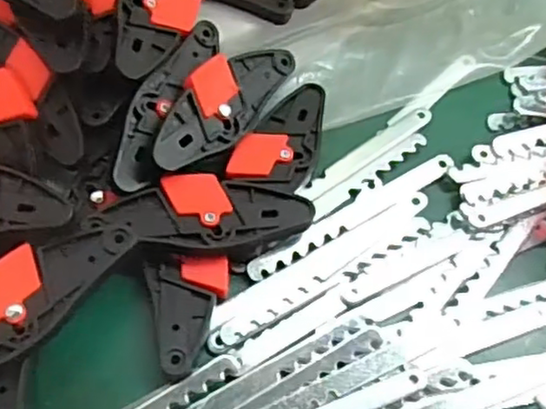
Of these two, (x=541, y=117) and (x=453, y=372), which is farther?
(x=541, y=117)

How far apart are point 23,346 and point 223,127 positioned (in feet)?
0.55

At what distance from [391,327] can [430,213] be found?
0.256ft

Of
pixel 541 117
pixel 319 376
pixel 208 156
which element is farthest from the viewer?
pixel 541 117

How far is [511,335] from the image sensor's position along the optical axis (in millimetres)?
379

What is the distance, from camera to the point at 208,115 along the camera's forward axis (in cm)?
39.0

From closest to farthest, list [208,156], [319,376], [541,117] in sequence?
[319,376] → [208,156] → [541,117]

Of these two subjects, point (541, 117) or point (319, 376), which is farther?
point (541, 117)

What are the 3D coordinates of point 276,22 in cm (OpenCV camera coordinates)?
(0.2, -12.1, 44.6)

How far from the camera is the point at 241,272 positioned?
37.8 cm

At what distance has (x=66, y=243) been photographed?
1.119 feet

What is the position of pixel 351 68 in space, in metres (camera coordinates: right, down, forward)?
(0.052, -0.091, 0.457)

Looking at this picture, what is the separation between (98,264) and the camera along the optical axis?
338 millimetres

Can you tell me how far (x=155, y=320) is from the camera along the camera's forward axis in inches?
14.03

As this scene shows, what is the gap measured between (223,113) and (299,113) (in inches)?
2.03

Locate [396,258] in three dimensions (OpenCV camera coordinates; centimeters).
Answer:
(7.1, 3.2, 39.0)

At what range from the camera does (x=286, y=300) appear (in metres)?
0.37

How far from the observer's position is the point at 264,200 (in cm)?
37.7

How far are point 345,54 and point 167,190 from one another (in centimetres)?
17.2

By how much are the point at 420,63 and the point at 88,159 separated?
22.9 centimetres

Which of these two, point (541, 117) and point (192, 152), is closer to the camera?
point (192, 152)

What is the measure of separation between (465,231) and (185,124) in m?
0.18

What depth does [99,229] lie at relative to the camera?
0.35 meters
